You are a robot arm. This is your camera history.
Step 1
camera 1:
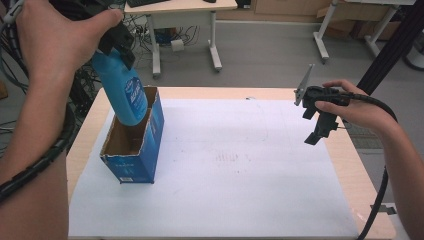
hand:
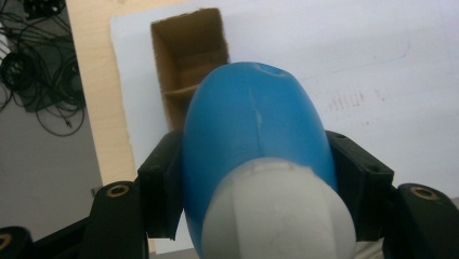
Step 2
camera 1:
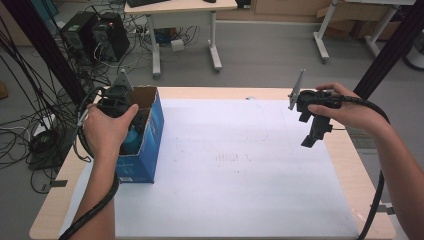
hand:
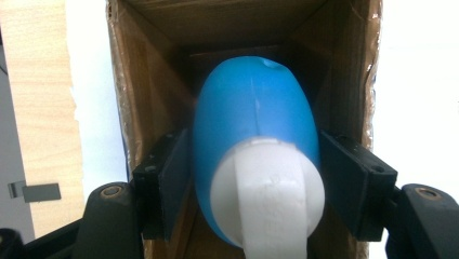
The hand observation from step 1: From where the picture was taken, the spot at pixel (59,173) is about 123.1cm away.
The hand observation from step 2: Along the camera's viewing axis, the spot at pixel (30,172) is 29.8cm out.
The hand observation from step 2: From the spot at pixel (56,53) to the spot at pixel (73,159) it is 12.9cm.
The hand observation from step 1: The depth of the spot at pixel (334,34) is 50.8cm.
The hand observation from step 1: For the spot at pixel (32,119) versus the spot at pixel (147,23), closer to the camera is the spot at pixel (147,23).
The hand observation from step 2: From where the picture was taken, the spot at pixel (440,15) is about 24.7cm away.
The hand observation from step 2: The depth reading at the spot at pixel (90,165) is 28.8cm.
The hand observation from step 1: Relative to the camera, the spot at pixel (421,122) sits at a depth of 52.7cm.
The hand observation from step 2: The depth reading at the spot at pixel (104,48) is 27.4cm.
